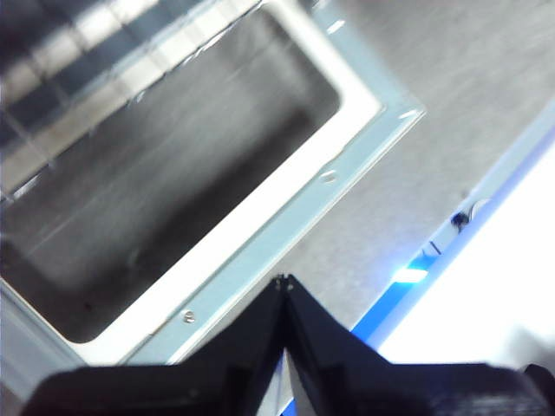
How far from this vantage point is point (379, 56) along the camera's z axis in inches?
13.16

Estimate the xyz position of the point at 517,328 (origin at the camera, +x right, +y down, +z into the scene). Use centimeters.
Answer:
(21.6, 11.1, 36.6)

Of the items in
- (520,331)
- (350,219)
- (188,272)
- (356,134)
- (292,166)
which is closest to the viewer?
(188,272)

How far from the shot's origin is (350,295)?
0.319m

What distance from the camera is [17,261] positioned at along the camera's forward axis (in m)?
0.247

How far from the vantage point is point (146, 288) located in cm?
26.9

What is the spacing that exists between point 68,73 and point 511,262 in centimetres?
39.8

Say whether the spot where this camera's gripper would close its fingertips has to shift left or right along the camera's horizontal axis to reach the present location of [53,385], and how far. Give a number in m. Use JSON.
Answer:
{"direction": "left", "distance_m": 0.033}

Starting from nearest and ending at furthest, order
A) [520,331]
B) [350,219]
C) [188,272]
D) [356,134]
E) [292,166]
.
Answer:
[188,272] → [292,166] → [356,134] → [350,219] → [520,331]

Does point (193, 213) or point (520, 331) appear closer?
point (193, 213)

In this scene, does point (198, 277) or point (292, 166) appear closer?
point (198, 277)

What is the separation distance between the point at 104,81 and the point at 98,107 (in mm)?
18

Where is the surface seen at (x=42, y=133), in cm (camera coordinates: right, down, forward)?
(-15.4, -4.8, 25.3)

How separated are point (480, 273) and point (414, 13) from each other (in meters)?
0.241

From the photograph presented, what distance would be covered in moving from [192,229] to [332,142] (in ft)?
0.380

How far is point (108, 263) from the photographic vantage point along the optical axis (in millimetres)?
263

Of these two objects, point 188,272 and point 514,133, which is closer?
point 188,272

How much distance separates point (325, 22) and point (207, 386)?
1.051ft

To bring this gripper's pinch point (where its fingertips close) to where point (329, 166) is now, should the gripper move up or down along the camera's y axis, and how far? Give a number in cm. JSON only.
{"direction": "up", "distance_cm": 5.8}

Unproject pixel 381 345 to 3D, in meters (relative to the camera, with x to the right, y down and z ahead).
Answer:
(0.081, 0.114, 0.329)

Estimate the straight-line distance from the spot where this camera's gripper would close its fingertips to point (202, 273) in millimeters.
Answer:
124

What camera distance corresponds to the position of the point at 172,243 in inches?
10.86

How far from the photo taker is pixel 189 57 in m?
0.284

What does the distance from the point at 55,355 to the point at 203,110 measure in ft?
0.598

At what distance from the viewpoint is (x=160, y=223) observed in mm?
274

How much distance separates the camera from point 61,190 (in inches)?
10.07

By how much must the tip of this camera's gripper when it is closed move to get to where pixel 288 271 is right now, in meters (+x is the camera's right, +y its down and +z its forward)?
(0.002, 0.019, 0.180)
